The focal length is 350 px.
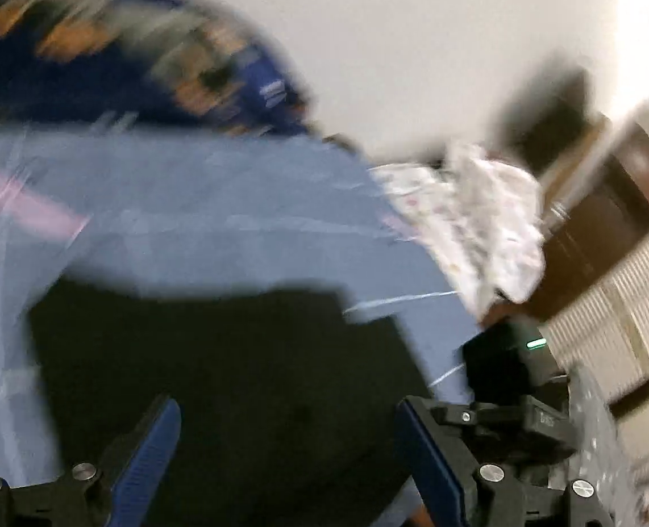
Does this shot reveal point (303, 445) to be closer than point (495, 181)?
Yes

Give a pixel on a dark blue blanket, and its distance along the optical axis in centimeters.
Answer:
[69, 65], 25.0 centimeters

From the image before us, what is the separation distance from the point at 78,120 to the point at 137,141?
82 millimetres

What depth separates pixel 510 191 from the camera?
1136 mm

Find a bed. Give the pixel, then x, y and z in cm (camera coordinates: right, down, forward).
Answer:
(228, 218), at (-10.4, -5.0, 37.1)

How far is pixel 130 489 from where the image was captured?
0.06m

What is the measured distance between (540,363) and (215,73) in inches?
18.73

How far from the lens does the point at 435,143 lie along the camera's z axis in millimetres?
1176

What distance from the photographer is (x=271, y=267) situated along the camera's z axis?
36.5 centimetres

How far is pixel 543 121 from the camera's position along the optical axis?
1456mm

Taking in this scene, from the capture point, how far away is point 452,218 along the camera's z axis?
1113 millimetres

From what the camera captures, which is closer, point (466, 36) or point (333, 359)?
point (333, 359)

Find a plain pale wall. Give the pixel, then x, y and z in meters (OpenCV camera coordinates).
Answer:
[399,37], at (0.190, -0.545, 0.697)

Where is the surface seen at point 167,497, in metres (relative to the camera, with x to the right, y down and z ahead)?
(-0.089, 0.133, 0.153)

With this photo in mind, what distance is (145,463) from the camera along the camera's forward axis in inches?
2.86

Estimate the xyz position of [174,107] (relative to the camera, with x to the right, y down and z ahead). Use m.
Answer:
(-0.179, -0.202, 0.378)

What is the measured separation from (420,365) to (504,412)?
10.25 inches

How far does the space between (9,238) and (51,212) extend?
4.8cm

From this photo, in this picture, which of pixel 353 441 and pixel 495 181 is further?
pixel 495 181

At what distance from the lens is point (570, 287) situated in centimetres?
333.3
